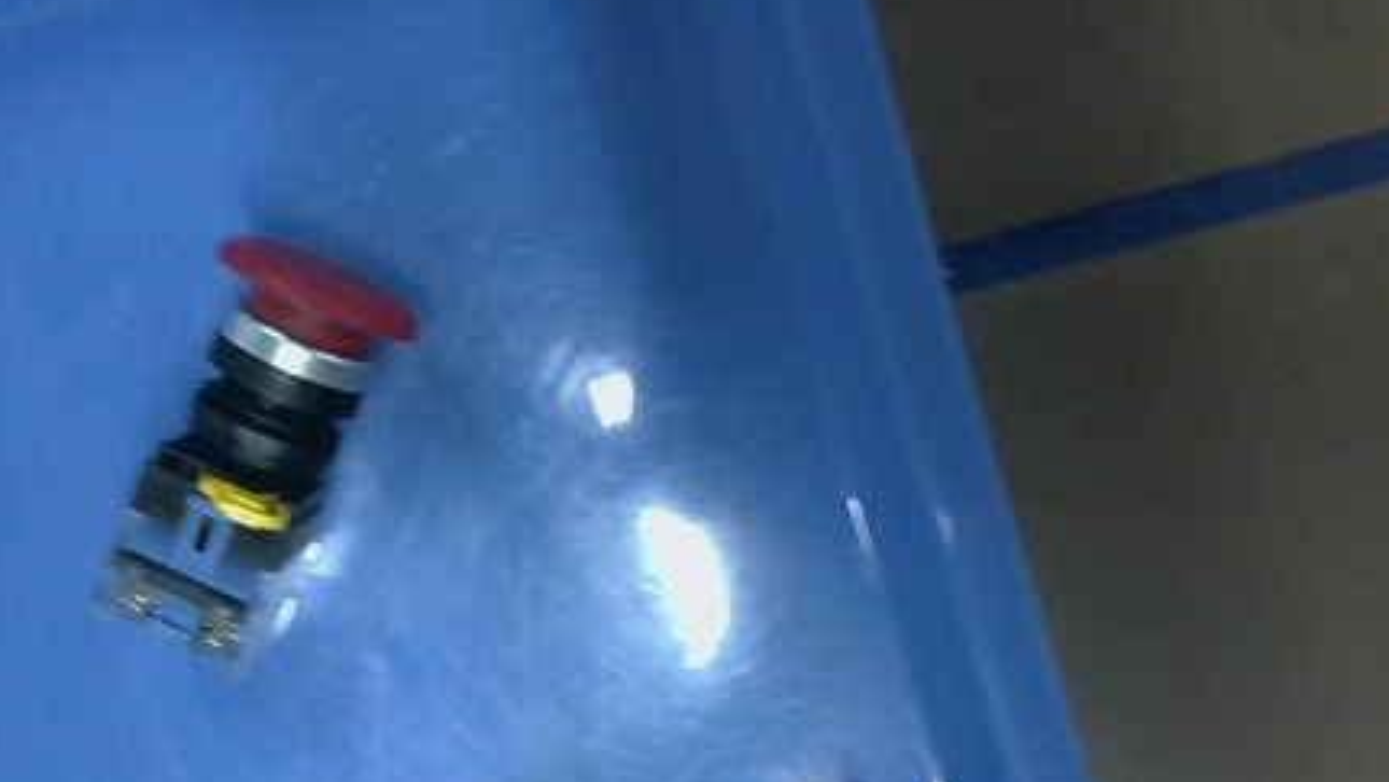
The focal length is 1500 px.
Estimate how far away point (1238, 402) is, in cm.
30.3
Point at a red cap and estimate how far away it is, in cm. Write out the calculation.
Location: (318, 305)
Edges: (225, 257), (386, 338)
Span in the image = sqrt((386 - 225)**2 + (338 - 257)**2) = 180 px
True span ~ 3.2 cm
Depth = focal length * true span / span in the image = 1500 * 3.2 / 180 = 26.7 cm
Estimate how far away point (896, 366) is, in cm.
27.4
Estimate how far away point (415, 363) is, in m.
0.299
